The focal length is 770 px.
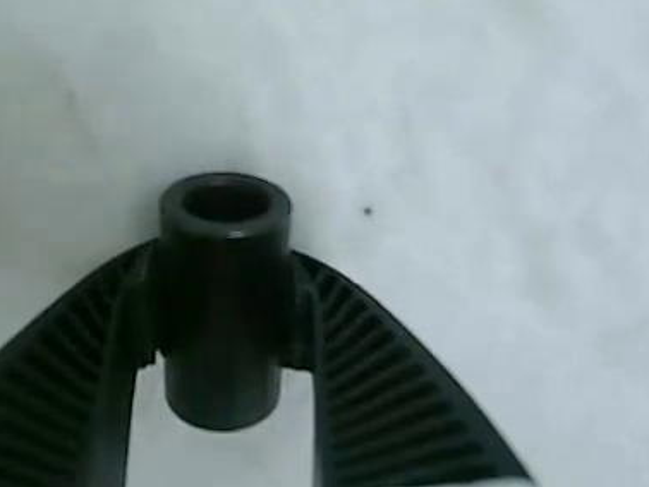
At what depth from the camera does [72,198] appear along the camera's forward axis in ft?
0.39

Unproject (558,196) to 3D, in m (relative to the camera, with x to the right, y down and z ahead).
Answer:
(0.036, -0.008, 0.125)

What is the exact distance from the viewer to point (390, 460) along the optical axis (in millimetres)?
89

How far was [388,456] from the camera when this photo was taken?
0.294 ft

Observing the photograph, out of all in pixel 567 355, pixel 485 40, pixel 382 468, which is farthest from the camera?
pixel 567 355

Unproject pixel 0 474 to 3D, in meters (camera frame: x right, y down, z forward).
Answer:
(-0.035, 0.025, 0.084)

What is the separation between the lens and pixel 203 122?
115mm

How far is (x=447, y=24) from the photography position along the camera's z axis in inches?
4.32

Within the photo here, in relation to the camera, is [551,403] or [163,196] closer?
[163,196]

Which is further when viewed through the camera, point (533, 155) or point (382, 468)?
point (533, 155)

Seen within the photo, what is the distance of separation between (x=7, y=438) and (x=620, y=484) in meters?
0.11

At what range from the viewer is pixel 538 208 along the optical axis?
125mm

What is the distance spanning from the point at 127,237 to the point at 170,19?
3.6cm

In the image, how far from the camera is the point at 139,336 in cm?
11.7

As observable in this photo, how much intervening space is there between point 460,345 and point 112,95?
7.2 centimetres

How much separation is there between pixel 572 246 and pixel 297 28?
0.187ft

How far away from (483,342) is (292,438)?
41 mm

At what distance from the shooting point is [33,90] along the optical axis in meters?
0.11

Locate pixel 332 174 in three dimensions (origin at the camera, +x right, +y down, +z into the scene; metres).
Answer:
(0.001, -0.011, 0.120)

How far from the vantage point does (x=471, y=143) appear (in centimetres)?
11.9

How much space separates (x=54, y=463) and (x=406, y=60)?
0.07 metres

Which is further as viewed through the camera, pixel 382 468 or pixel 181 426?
pixel 181 426

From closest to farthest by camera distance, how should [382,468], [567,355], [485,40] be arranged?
1. [382,468]
2. [485,40]
3. [567,355]
